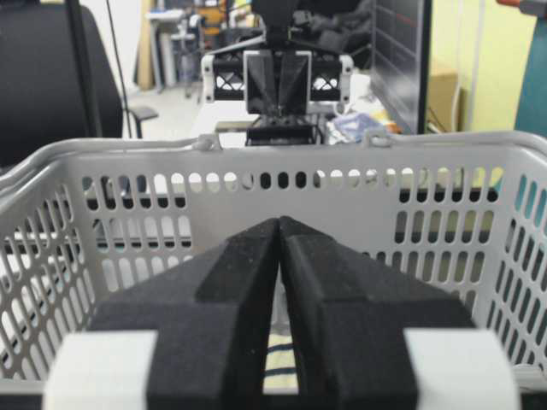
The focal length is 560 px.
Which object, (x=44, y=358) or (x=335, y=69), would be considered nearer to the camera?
(x=44, y=358)

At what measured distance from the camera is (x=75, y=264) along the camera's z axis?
41.0 centimetres

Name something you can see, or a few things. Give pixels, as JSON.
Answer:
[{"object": "basket wall", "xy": [342, 196]}]

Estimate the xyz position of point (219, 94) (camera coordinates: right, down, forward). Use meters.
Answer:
(-0.046, -0.108, 0.506)

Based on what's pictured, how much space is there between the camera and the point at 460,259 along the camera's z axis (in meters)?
0.429

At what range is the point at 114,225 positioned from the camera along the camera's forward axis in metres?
0.418

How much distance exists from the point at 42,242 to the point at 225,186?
13.5 centimetres

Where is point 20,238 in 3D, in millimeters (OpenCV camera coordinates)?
(-155, 16, 345)

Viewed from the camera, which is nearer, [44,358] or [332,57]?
[44,358]

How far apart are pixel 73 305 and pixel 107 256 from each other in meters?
0.060

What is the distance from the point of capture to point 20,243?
344 mm

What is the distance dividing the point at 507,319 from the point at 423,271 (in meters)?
0.070

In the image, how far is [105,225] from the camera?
0.439 m

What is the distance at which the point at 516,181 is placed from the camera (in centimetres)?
40.2

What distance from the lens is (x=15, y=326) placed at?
1.070 ft

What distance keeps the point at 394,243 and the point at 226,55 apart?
224mm

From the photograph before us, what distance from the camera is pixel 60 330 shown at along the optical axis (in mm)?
376
